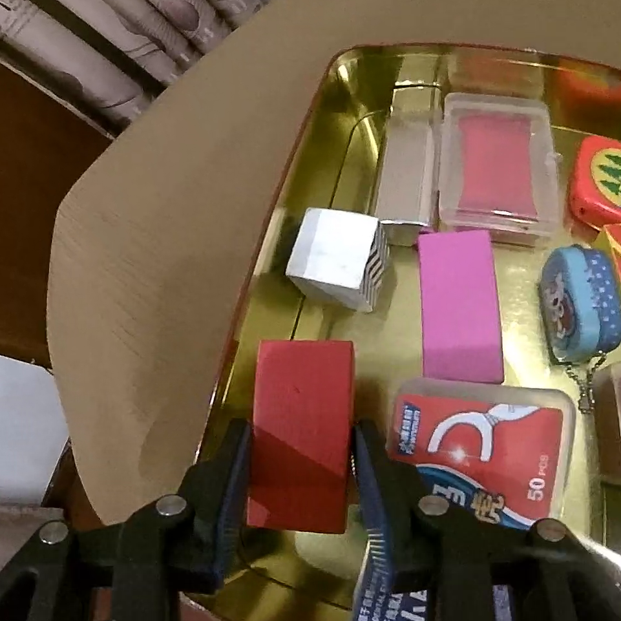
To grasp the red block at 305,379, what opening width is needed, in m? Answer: about 0.029 meters
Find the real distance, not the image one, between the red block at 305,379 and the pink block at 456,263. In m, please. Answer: about 0.070 meters
